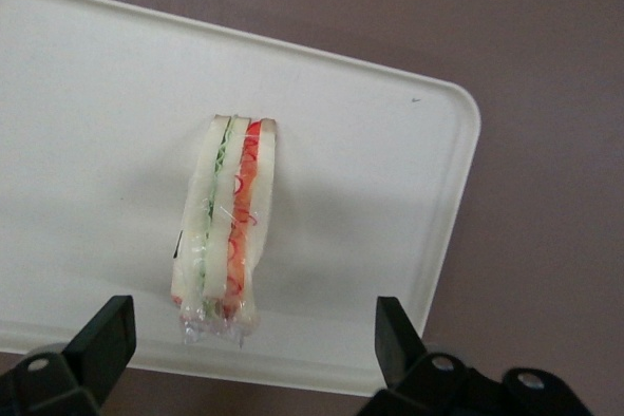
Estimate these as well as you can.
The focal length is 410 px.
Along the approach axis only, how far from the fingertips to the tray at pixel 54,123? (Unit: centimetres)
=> 13.2 centimetres
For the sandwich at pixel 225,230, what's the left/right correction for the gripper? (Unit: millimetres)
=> Left: 23 millimetres
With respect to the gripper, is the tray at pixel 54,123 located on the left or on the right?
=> Left
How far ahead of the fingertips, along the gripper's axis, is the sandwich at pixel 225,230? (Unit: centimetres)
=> 7.1 centimetres
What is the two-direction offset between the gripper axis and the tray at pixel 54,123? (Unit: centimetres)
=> Left: 14.9 centimetres; up: 6.5 centimetres
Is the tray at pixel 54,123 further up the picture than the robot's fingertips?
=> Yes
